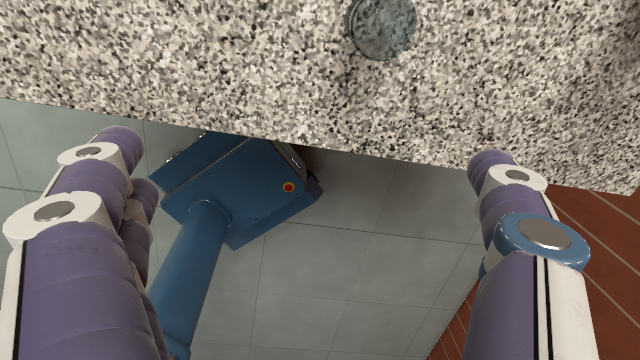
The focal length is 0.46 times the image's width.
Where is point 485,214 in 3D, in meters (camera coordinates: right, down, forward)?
(0.054, 0.011, 0.099)

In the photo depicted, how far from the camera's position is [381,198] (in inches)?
63.86

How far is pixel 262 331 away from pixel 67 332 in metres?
2.403

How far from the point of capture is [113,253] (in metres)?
0.061

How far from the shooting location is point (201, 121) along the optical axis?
0.407 m

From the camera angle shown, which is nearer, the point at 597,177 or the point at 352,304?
the point at 597,177

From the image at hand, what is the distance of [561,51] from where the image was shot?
38.3 centimetres

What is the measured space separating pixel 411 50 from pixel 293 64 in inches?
5.78

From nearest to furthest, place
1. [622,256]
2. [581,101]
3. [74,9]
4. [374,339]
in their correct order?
[74,9]
[581,101]
[622,256]
[374,339]

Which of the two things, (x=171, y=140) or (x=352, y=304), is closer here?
(x=171, y=140)

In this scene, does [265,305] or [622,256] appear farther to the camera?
[265,305]

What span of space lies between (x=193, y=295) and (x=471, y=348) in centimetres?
97.8

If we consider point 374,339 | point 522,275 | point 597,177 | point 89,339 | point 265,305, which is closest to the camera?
point 89,339

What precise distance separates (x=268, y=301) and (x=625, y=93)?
198.7 cm

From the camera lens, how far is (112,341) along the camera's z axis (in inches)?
1.69

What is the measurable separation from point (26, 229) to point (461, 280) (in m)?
2.259

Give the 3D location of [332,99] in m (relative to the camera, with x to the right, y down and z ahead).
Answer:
(0.017, -0.106, 0.400)

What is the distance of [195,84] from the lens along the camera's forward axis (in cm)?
38.3

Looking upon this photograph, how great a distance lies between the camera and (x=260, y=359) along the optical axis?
7.690 ft

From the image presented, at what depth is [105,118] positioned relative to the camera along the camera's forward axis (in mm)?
1333

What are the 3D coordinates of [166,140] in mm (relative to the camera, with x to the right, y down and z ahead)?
(-709, -182, 1398)

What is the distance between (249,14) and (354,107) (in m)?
0.168

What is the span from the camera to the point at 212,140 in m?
1.196
